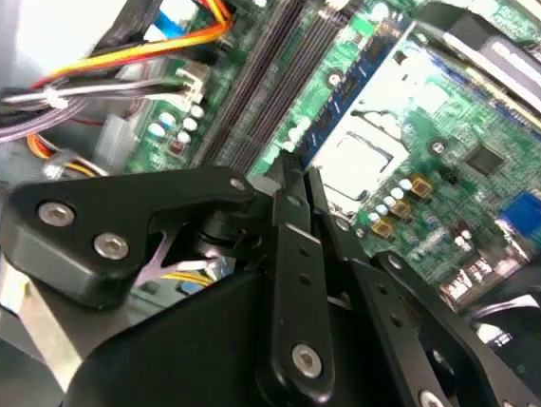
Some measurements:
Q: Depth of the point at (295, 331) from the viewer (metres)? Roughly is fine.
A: 0.07 metres.
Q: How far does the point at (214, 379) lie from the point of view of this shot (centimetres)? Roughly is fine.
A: 6 centimetres.
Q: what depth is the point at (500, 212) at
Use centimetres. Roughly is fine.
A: 25 centimetres.
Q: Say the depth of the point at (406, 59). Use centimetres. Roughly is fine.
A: 20 centimetres.
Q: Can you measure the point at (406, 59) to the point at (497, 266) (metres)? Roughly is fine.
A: 0.14 metres.
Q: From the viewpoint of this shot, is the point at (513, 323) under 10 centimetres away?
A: No.
